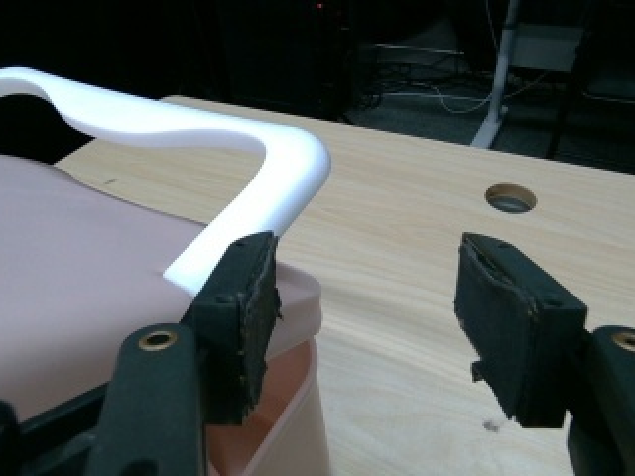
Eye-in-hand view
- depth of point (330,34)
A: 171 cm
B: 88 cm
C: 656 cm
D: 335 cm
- A
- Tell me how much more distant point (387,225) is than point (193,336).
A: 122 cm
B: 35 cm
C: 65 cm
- B
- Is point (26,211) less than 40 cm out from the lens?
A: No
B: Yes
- B
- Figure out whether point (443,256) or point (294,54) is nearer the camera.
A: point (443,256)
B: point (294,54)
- A
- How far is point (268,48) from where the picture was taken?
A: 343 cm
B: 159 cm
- B
